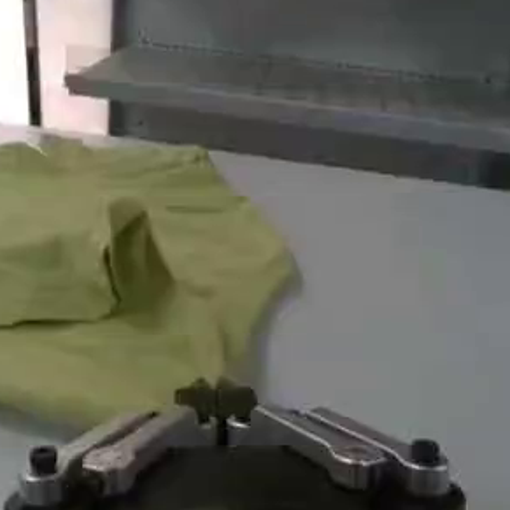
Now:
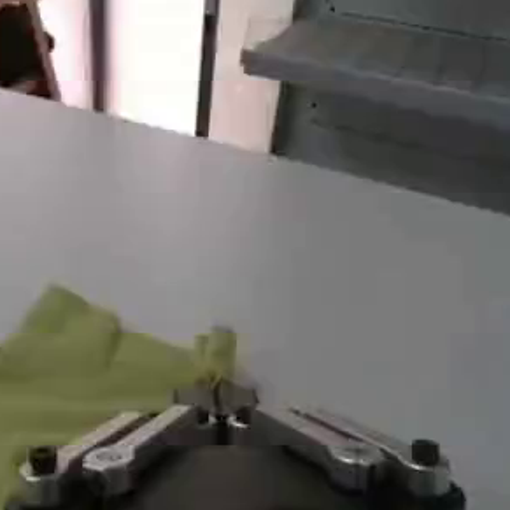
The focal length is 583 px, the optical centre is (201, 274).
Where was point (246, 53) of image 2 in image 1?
[69, 76]
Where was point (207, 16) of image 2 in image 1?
[29, 49]
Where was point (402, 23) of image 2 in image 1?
[205, 49]
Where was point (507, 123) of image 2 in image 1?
[286, 119]
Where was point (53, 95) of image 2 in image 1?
out of view
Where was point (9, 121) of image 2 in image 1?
out of view
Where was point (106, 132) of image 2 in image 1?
out of view
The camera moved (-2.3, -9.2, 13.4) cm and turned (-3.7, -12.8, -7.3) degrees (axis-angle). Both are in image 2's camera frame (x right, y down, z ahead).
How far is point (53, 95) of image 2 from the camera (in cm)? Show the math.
Same point in image 1: out of view, so can't triangulate
Estimated depth ≈ 166.0 cm
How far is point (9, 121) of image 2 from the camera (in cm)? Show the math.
Same point in image 1: out of view, so can't triangulate
Estimated depth ≈ 45.4 cm
